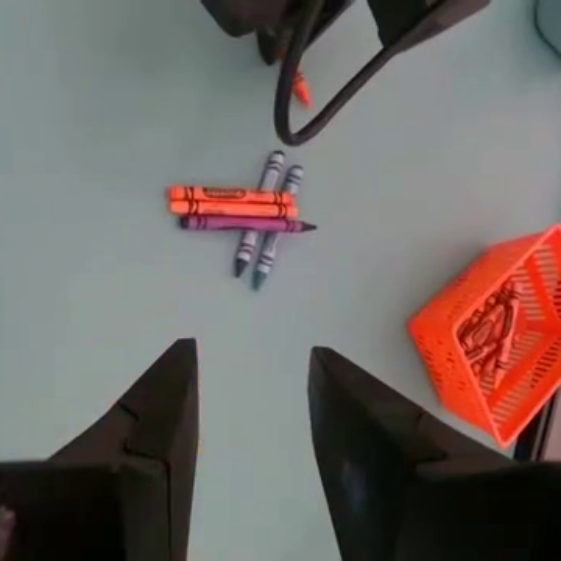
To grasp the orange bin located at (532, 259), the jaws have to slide right.
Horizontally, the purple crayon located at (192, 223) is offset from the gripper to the left.
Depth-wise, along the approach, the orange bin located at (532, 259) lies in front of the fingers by 30.9 cm.
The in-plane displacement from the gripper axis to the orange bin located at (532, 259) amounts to 26.0 cm right and 7.4 cm down.
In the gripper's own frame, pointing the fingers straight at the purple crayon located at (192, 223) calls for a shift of 2.3 cm left and 2.0 cm down.
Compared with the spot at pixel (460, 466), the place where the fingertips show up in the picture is higher.
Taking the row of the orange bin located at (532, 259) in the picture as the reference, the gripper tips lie below it.
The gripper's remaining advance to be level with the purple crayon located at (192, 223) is 21.1 cm.
